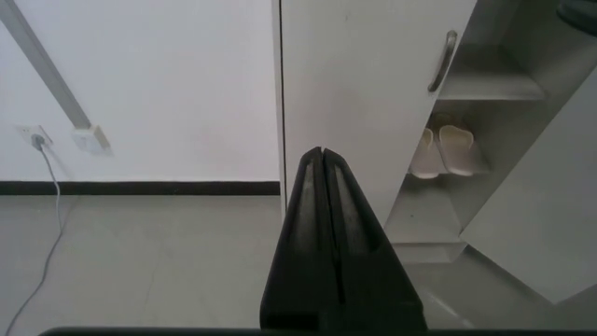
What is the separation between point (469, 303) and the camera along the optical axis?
1005mm

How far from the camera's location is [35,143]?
1025 millimetres

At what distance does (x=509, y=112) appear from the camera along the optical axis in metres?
0.762

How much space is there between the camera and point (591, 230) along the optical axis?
0.672 m

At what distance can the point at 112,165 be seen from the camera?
112.3 centimetres

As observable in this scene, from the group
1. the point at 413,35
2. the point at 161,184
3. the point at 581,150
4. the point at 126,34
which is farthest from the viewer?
the point at 161,184

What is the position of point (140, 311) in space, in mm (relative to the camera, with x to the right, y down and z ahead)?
(-496, 444, 965)

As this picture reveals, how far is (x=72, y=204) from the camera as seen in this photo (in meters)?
1.211

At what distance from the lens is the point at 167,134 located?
101.8cm

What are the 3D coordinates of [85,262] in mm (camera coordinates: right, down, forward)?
(-740, 320, 1065)

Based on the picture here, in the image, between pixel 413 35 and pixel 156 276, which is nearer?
pixel 413 35

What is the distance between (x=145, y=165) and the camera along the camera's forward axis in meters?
1.124

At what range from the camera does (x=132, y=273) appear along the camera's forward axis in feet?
3.426

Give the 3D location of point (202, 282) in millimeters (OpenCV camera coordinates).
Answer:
(-316, 373, 1028)

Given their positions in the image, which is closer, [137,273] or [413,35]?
[413,35]

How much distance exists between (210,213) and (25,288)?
633 millimetres

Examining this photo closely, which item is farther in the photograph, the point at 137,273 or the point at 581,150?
the point at 137,273

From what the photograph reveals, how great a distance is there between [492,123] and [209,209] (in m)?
0.995

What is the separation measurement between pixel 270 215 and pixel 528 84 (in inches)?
34.84

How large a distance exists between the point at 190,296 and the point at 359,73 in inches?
34.64

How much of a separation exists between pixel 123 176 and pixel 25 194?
0.446 meters

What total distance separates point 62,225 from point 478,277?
1.534 meters

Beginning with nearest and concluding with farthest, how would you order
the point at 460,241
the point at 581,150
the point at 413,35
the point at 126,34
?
the point at 413,35 → the point at 581,150 → the point at 126,34 → the point at 460,241
